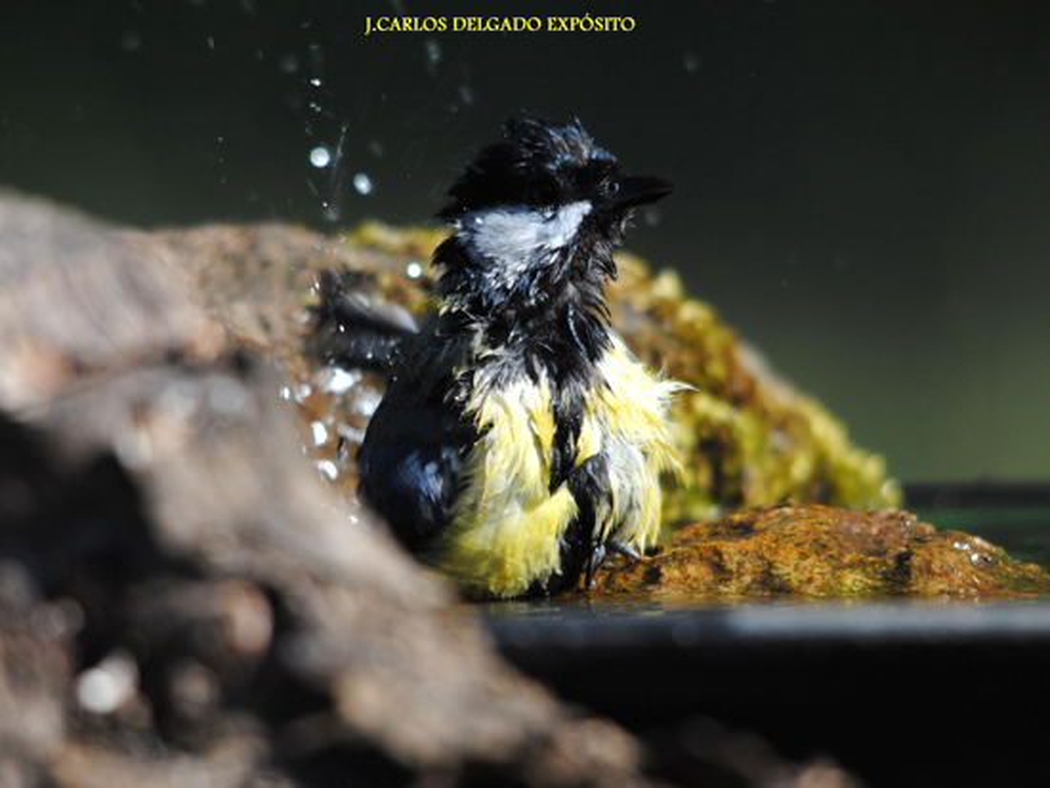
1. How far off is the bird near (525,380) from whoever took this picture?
Approx. 24.7 cm.
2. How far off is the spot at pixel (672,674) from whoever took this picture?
Approx. 18.8 cm.
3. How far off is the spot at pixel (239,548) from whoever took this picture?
Approx. 17.5 cm.
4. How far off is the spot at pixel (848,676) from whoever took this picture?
Approx. 18.6 cm.
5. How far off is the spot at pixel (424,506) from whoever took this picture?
Approx. 24.6 cm.
